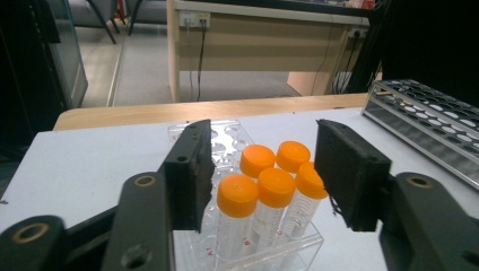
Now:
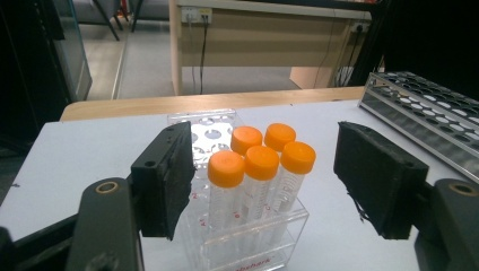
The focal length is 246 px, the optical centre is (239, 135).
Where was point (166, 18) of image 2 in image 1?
[164, 22]
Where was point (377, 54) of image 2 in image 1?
[375, 60]
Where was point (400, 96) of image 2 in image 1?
[404, 104]
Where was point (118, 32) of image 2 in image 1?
[114, 35]
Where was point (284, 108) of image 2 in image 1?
[286, 117]
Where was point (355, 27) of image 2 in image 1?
[352, 33]
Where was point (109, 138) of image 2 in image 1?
[105, 149]
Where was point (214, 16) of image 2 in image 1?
[212, 20]
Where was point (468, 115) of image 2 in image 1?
[476, 126]
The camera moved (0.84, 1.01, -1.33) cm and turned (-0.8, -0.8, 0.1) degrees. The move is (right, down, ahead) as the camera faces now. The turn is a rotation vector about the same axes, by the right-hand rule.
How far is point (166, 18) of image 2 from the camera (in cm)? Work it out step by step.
Same point in image 1: (164, 22)
Lens distortion: small
With the camera's turn undone = (164, 22) rotated by (0.8, 0.8, -0.1) degrees = (167, 18)
Parallax in x = 167 - 166 = 1 px, too small to triangulate
Estimated depth ~ 349.5 cm
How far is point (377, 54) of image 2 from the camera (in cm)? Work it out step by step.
Same point in image 1: (375, 60)
Lens distortion: small
With the camera's turn undone = (375, 60) rotated by (0.8, 0.8, -0.1) degrees = (380, 55)
Parallax in x = 380 - 377 = 3 px, too small to triangulate
Estimated depth ~ 141.7 cm
